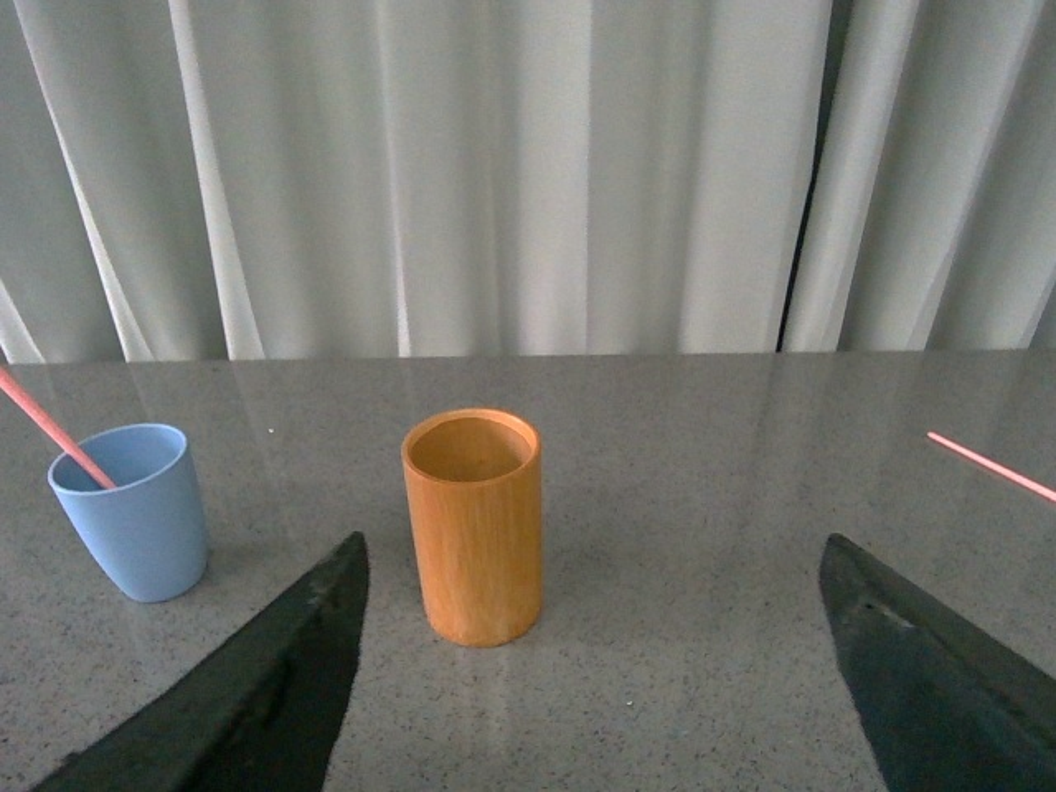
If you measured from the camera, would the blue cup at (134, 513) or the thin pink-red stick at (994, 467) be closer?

The blue cup

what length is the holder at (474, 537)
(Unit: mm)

147 mm

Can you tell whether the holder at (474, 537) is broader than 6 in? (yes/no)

No

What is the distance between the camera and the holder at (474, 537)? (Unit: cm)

35.9 cm

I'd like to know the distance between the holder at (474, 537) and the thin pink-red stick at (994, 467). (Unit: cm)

48.4 cm

